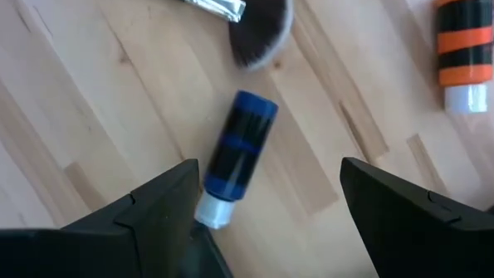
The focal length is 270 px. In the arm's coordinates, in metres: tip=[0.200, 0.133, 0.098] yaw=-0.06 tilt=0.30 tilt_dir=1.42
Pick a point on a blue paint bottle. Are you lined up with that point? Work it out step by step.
Blue paint bottle: at (237, 155)
Going straight down, the gripper lands at: (262, 145)
Gap right in the picture ≈ -0.018 m
Gap up in the picture ≈ -0.006 m
Picture right, in the arm's axes = (cos(yaw), sin(yaw)) = (cos(-0.06), sin(-0.06)) = (0.998, -0.060)
Picture up, in the arm's axes = (-sin(yaw), cos(yaw)) = (0.060, 0.998)
Move = gap right × picture right + gap up × picture up = -0.018 × (0.998, -0.060) + (-0.006) × (0.060, 0.998) = (-0.018, -0.005) m
Target = tip + move = (0.200, 0.133) + (-0.018, -0.005) = (0.182, 0.128) m
Length of the move = √((-0.018)² + (-0.005)²) = 0.019 m
Lined up (within 0.02 m)? 0.019 < 0.02, so yes
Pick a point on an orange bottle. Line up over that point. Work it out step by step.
Orange bottle: at (464, 46)
Going straight down, the gripper lands at: (262, 145)
Gap right in the picture ≈ 0.152 m
Gap up in the picture ≈ 0.075 m
Picture right, in the arm's axes = (cos(yaw), sin(yaw)) = (cos(-0.06), sin(-0.06)) = (0.998, -0.060)
Picture up, in the arm's axes = (-sin(yaw), cos(yaw)) = (0.060, 0.998)
Move = gap right × picture right + gap up × picture up = 0.152 × (0.998, -0.060) + 0.075 × (0.060, 0.998) = (0.156, 0.066) m
Target = tip + move = (0.200, 0.133) + (0.156, 0.066) = (0.356, 0.199) m
Length of the move = √(0.156² + 0.066²) = 0.169 m
Lined up already (within 0.02 m)? 0.169 ≥ 0.02, so no
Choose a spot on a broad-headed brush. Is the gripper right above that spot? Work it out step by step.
Broad-headed brush: at (256, 22)
Going straight down, the gripper lands at: (262, 145)
Gap right in the picture ≈ -0.004 m
Gap up in the picture ≈ 0.093 m
Picture right, in the arm's axes = (cos(yaw), sin(yaw)) = (cos(-0.06), sin(-0.06)) = (0.998, -0.060)
Picture up, in the arm's axes = (-sin(yaw), cos(yaw)) = (0.060, 0.998)
Move = gap right × picture right + gap up × picture up = -0.004 × (0.998, -0.060) + 0.093 × (0.060, 0.998) = (0.002, 0.093) m
Target = tip + move = (0.200, 0.133) + (0.002, 0.093) = (0.202, 0.226) m
Length of the move = √(0.002² + 0.093²) = 0.093 m
Lined up (within 0.02 m)? 0.093 ≥ 0.02, so no
